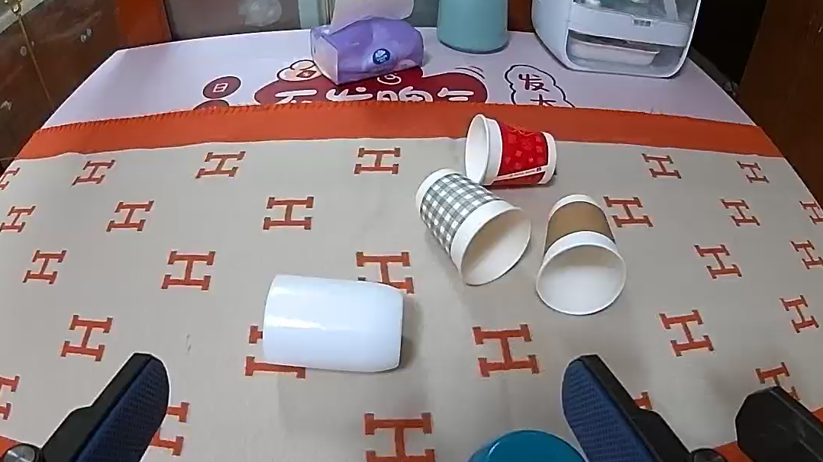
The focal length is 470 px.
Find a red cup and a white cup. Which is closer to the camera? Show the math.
Red cup: pixel (504, 155), depth ≈ 42.0 cm
White cup: pixel (321, 323), depth ≈ 30.1 cm
Depths: 30.1 < 42.0
Closer: white cup
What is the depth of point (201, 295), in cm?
38.3
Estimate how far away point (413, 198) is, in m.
0.457
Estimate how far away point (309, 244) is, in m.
0.420
